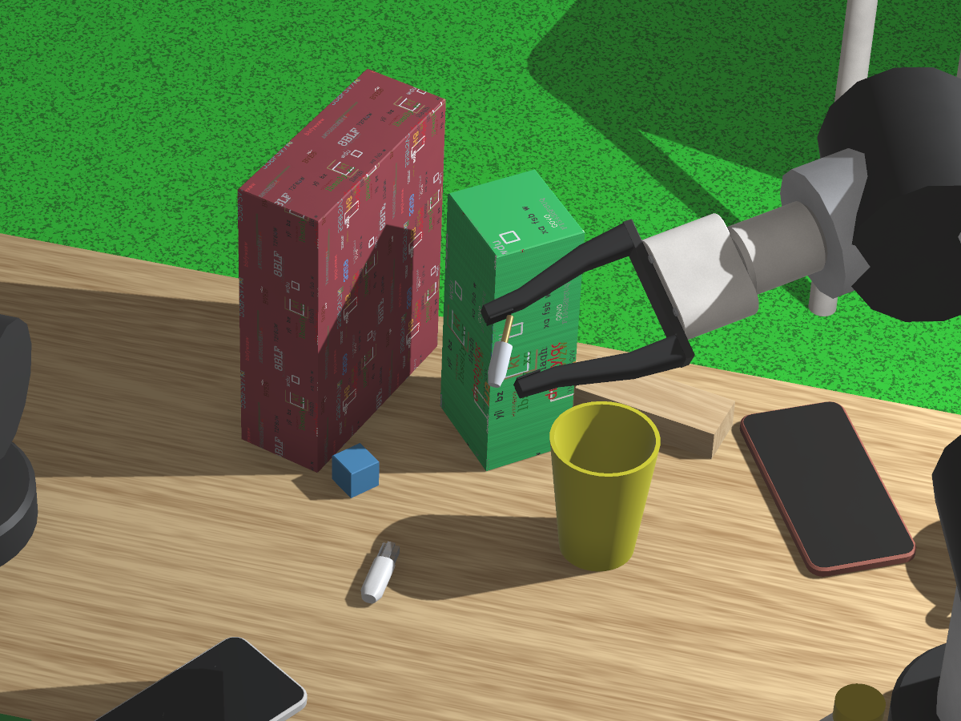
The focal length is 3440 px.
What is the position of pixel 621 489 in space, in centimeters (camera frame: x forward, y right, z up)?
(223.5, 9.2, -8.3)

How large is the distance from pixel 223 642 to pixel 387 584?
12.0 cm

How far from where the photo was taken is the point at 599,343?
11.172 feet

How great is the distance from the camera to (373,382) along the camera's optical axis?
7.822 feet

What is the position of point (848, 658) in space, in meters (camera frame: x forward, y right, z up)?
(2.243, 0.240, -0.194)

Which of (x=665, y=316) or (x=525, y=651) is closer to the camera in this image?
(x=665, y=316)

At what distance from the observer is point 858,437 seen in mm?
2393

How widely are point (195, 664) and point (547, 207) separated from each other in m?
0.380

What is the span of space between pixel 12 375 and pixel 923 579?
61.9 cm

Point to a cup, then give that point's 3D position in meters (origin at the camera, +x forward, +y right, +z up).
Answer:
(601, 481), at (2.227, 0.079, -0.078)

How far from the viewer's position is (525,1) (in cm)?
383.7

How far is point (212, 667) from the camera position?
86.88 inches

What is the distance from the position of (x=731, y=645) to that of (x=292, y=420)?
1.109 ft

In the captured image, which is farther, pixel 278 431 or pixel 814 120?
pixel 814 120

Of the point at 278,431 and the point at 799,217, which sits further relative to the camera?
the point at 278,431

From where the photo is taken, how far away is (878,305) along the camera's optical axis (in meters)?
1.979

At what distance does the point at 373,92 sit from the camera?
2317mm

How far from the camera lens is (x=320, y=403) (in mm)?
2319
